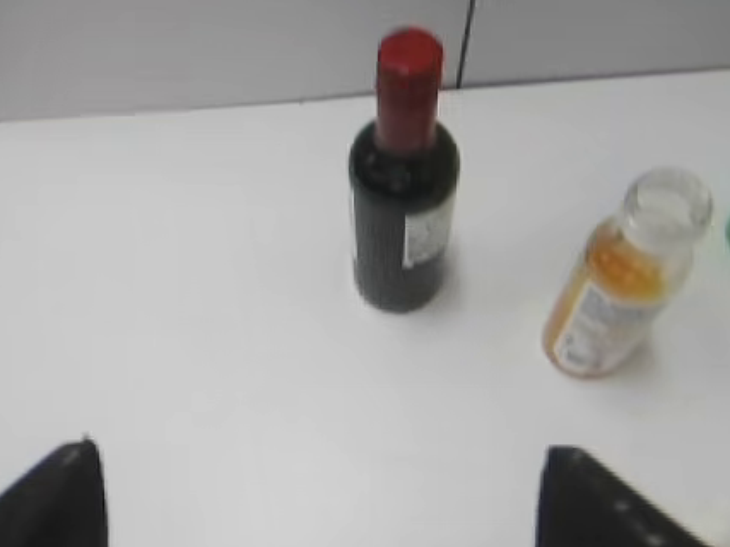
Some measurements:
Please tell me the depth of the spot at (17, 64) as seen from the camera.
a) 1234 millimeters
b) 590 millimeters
b
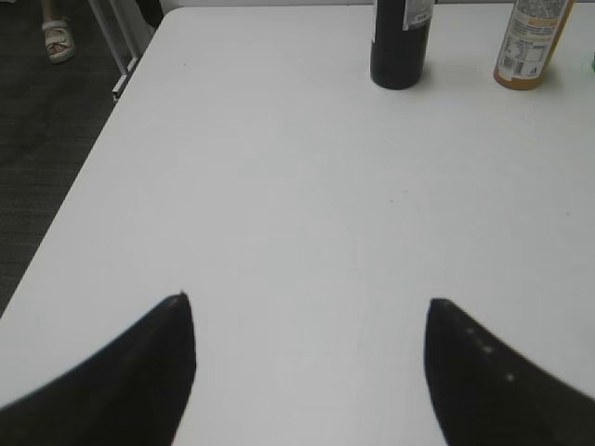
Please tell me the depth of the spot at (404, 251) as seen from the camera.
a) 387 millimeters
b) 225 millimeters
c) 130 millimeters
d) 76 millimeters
a
